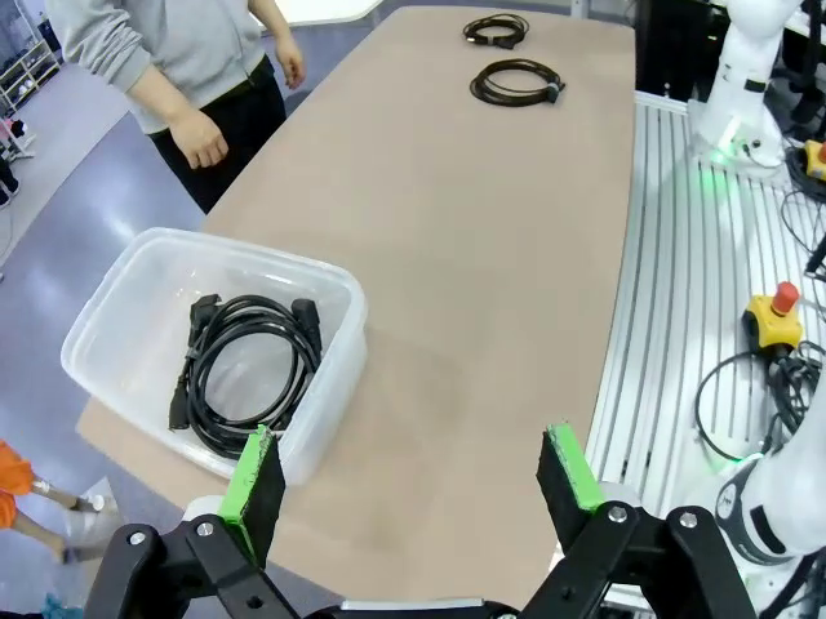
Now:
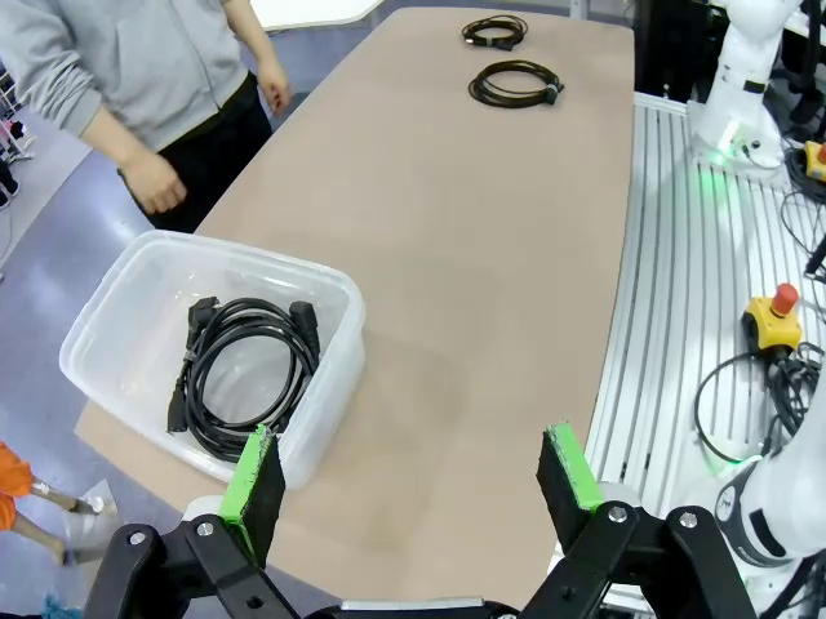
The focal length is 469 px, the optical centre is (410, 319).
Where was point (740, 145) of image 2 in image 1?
[740, 144]
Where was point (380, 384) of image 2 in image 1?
[381, 382]
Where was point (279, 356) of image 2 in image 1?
[281, 353]
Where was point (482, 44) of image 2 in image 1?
[483, 43]
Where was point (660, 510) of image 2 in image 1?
[660, 509]
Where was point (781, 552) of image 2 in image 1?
[781, 549]
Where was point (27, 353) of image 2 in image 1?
[28, 352]
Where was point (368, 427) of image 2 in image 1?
[370, 424]
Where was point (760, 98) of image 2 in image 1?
[761, 97]
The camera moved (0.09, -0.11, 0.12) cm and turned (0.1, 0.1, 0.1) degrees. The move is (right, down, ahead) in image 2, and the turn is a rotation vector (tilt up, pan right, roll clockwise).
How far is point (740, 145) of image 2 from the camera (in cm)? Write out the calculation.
In image 1: (740, 144)
Lens distortion: too large to triangulate
Estimated depth ≈ 75.1 cm
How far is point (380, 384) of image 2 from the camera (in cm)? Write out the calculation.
In image 1: (381, 382)
Lens distortion: small
With the camera's turn undone = (381, 382) rotated by (-0.1, -0.1, -0.1) degrees = (380, 383)
Shift in y = 383 − 384 = -1 px, too small to triangulate
Estimated depth ≈ 48.5 cm
